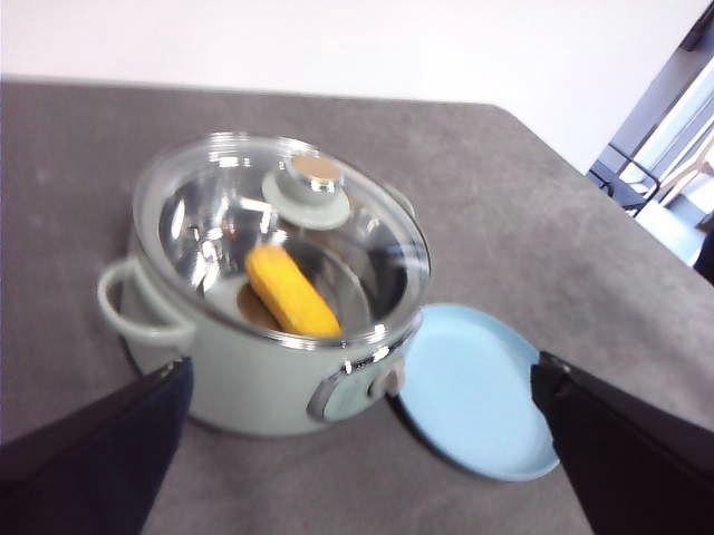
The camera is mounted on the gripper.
the yellow corn at pixel (291, 291) depth (from camera) (cm)	44.1
the steamer at pixel (244, 380) depth value (cm)	34.8
the surface at (438, 399) compared to the surface at (196, 225), nearer	surface at (196, 225)
estimated depth of the surface at (456, 339) (cm)	57.2
depth order the surface at (296, 381) vs the surface at (566, 213) - farther	surface at (566, 213)
the surface at (370, 394) camera depth (cm)	39.7
